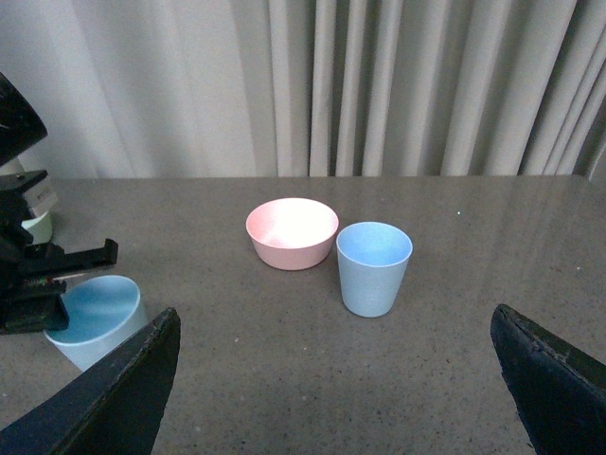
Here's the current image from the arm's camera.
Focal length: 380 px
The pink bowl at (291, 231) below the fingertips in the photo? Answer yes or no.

No.

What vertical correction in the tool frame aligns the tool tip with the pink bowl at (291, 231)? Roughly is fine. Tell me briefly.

It's 20 cm down.

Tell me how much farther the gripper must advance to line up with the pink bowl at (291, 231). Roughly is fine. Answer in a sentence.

The forward offset of the pink bowl from the gripper's fingertips along the tool axis is 40 cm.

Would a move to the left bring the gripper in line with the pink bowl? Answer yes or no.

yes

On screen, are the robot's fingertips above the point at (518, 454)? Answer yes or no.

Yes.

